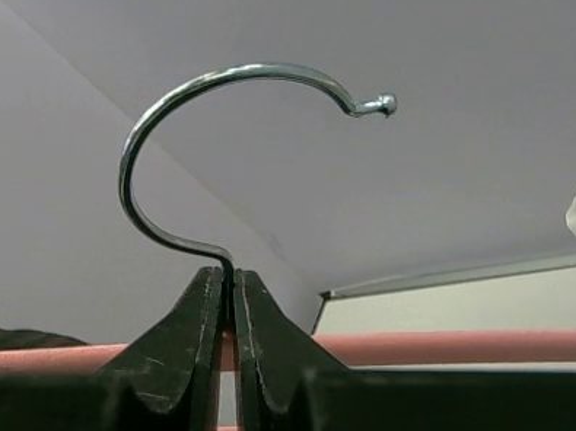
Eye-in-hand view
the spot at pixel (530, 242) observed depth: 92.3 cm
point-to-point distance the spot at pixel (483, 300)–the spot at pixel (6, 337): 71.7 cm
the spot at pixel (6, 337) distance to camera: 74.0 cm
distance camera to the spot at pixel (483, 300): 94.8 cm
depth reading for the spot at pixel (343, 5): 70.6 cm
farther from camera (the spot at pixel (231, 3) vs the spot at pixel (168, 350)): The spot at pixel (231, 3)
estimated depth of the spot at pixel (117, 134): 98.8 cm
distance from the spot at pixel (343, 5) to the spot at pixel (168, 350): 68.2 cm
